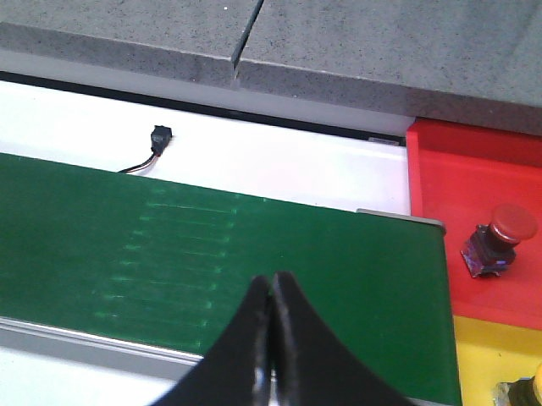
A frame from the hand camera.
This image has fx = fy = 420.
What's the approach-axis offset to the red button at (x=514, y=223) from the fingertips? Round it. Use a full sentence. The fingertips would draw level with the red button at (x=514, y=223) after a forward move of 9 inches.
How far across, left or right, is the small black connector at (x=161, y=137) from the jaws? Round it. Use a full sentence. The left/right displacement of the small black connector at (x=161, y=137) relative to the tool tip is 5 inches to the left.
How far past the fingertips, in the pointing direction, is the small black connector at (x=161, y=137)? Round it. Use a full sentence. The forward distance from the fingertips along the gripper's axis to the small black connector at (x=161, y=137) is 16 inches.
Q: lateral offset of the red button at (x=514, y=223) from the end effector's fingertips. Round it. Use a full sentence. I need to move sideways to line up with the red button at (x=514, y=223), and the move is 8 inches to the right.
